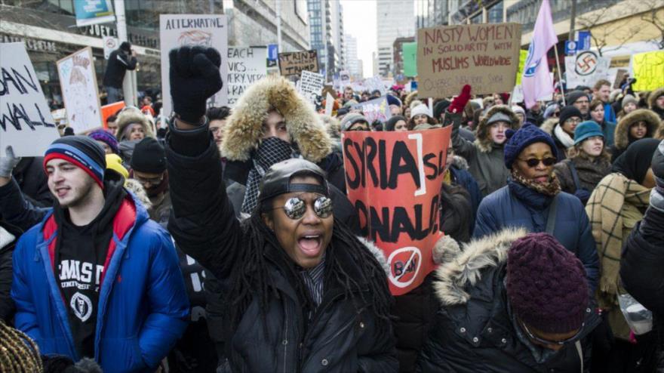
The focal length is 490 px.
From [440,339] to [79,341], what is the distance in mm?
1648

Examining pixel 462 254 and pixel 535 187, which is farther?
pixel 535 187

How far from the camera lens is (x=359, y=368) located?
1.86 m

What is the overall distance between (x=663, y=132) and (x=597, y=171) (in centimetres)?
64

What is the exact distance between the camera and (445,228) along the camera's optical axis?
3.28m

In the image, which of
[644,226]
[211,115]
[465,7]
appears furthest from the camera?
[465,7]

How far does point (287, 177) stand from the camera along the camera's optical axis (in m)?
1.87

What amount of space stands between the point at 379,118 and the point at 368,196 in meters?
7.82

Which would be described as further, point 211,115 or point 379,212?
point 211,115

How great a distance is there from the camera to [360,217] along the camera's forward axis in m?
2.53

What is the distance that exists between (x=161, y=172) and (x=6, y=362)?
224cm

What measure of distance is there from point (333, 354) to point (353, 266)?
360 millimetres

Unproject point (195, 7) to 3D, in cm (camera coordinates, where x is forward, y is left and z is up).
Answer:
(2512, 697, 908)

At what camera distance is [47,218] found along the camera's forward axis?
2.41 m

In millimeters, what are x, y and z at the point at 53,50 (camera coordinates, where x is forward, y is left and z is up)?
(21094, 11915, 5788)

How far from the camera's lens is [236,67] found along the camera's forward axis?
7.55m

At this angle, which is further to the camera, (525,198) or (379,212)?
(525,198)

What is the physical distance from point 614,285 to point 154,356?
272 centimetres

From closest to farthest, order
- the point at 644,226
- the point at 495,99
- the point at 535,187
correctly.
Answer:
the point at 644,226, the point at 535,187, the point at 495,99

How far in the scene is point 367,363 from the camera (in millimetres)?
1884

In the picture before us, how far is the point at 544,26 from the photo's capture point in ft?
24.7

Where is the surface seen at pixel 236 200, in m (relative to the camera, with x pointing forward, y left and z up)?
(2.91, 0.56, -0.08)

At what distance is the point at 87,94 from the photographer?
5.37 meters
